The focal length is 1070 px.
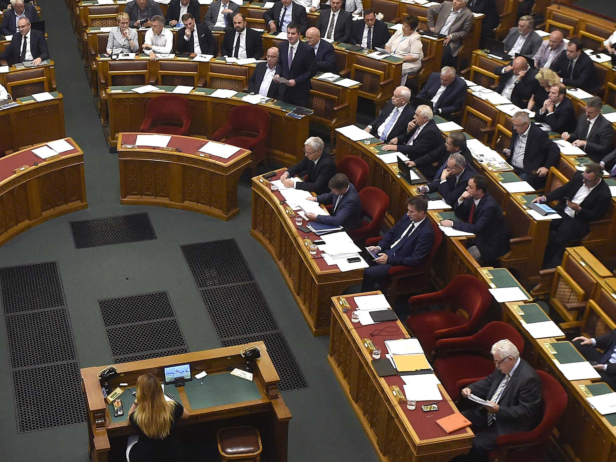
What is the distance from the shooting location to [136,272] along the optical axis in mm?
11717

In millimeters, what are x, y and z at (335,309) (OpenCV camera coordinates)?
(248, 723, 9962)

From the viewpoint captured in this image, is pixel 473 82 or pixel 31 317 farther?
pixel 473 82

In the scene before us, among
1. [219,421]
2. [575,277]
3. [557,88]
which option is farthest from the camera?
[557,88]

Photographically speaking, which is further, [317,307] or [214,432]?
[317,307]

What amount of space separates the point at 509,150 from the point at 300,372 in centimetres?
417

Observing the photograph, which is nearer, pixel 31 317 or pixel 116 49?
pixel 31 317

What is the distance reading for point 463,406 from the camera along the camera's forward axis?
361 inches

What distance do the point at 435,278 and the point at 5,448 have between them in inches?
182

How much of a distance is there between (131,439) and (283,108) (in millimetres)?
6143

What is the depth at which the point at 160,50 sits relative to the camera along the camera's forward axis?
14636mm

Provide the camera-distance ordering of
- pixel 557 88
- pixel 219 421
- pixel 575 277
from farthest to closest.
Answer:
1. pixel 557 88
2. pixel 575 277
3. pixel 219 421

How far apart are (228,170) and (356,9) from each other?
4.26 meters

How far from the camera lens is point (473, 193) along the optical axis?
35.8 feet

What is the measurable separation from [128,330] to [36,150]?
3086mm

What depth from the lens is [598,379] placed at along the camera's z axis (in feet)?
29.3

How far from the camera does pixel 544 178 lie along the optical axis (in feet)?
40.4

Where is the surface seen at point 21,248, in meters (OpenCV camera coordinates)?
(-3.28, 0.20, 12.10)

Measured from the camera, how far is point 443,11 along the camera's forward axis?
15.7 m

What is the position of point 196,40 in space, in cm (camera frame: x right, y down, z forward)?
(-155, -264, 1470)

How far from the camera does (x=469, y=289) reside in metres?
10.00

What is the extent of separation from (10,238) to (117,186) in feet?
5.62

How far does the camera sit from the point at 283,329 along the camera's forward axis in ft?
35.7
